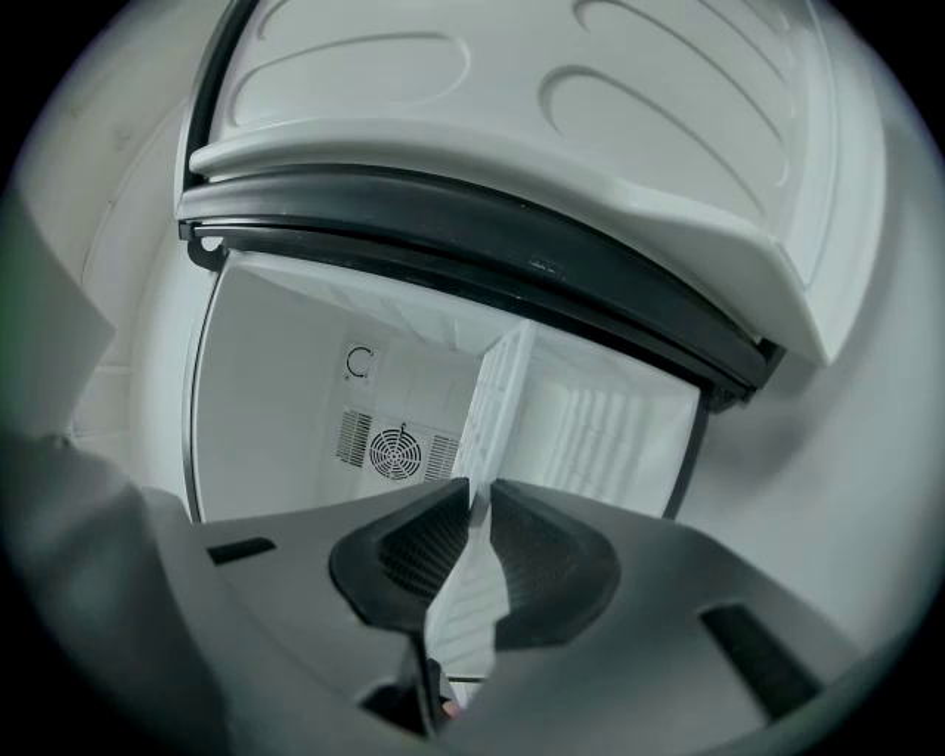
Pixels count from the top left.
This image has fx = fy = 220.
is the round fan grille thinner than 50mm across
nope

